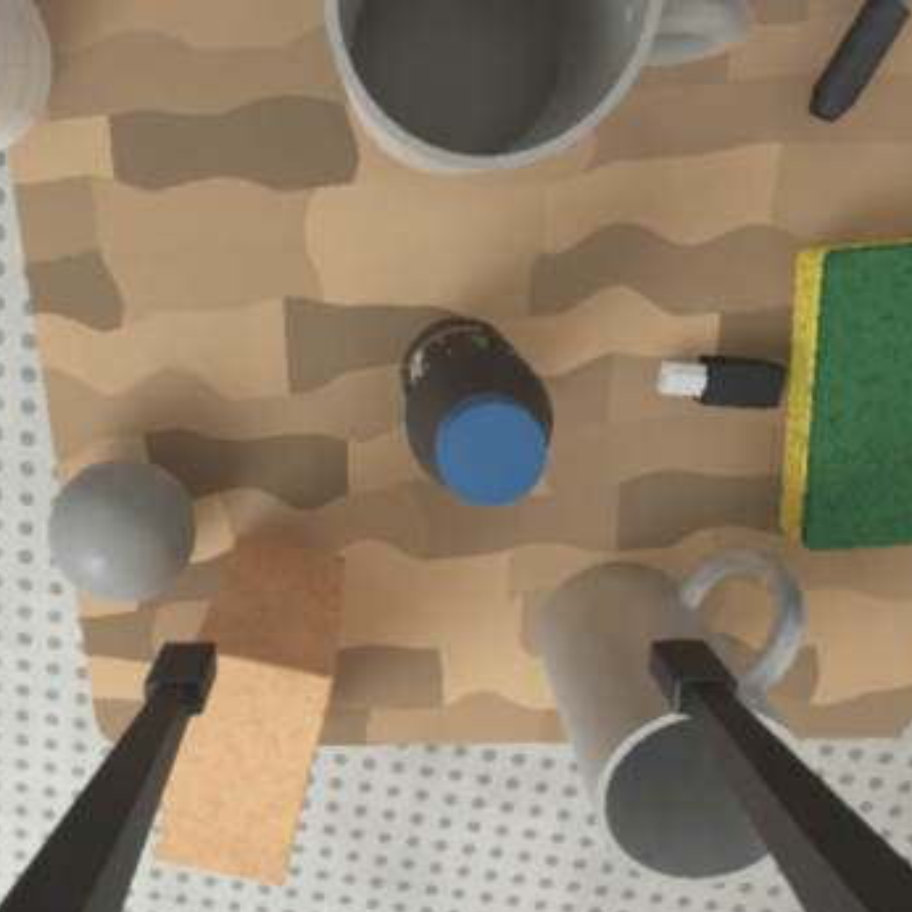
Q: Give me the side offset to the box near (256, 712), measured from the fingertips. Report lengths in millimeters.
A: 49 mm to the left, more or less.
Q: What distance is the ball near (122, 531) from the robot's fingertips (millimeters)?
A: Estimated at 169 mm.
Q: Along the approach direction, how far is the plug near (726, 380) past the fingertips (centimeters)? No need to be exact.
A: The plug near (726, 380): 17 cm.
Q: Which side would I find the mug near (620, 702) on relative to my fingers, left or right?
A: I'd say right.
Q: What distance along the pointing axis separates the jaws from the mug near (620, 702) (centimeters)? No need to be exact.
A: 10 cm in the pointing direction.
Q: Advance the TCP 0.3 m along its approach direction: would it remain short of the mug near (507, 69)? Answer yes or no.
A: No.
